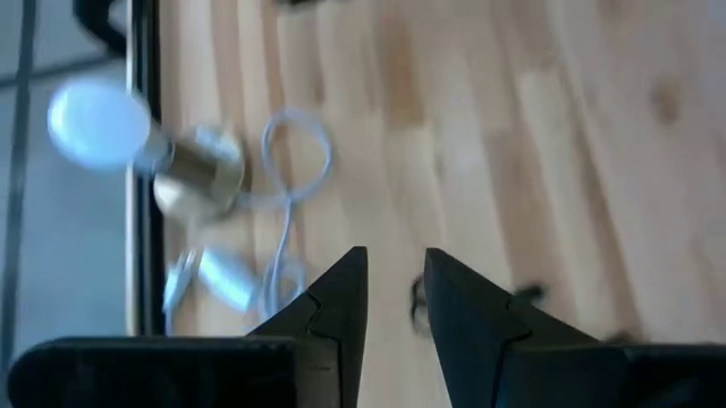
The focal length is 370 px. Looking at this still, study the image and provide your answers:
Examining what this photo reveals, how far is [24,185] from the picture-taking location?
1538mm

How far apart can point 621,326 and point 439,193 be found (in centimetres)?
17.6

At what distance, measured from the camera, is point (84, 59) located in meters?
1.61

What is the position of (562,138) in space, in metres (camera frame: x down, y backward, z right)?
(-0.060, -0.319, 0.172)

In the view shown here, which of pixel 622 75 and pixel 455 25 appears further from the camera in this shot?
pixel 455 25

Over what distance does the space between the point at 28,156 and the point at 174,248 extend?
1756 mm

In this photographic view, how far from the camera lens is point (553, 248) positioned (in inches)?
11.91

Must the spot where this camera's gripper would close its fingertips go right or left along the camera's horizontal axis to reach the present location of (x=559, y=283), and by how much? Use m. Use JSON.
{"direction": "right", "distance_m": 0.148}

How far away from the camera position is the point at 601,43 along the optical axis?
0.33 metres

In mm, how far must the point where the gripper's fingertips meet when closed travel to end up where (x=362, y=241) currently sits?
224

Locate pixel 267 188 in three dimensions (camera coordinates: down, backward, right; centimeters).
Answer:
(-1.8, -36.0, -9.6)

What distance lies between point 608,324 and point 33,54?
235.7 centimetres

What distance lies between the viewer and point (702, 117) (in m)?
0.30

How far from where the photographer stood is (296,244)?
0.34 m

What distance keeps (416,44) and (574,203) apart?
209 millimetres

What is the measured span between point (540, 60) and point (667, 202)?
0.16 metres

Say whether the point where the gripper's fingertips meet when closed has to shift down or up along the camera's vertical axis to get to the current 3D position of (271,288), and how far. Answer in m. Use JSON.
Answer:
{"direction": "down", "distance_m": 0.053}

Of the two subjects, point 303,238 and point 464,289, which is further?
point 303,238

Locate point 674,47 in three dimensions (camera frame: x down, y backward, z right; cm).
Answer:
(-14.0, -31.6, 26.9)

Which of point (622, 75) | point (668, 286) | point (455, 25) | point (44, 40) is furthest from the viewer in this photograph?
point (44, 40)

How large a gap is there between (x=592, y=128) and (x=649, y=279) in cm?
13.1

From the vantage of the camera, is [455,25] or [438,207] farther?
[455,25]

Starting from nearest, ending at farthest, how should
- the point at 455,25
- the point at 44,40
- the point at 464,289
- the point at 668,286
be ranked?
the point at 464,289 < the point at 668,286 < the point at 455,25 < the point at 44,40

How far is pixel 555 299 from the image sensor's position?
0.967 ft

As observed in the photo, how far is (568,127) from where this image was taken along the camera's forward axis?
32.0 cm

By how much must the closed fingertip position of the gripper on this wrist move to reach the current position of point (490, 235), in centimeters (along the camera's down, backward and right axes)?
(0.5, -20.4, 9.7)

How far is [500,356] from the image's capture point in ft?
0.20
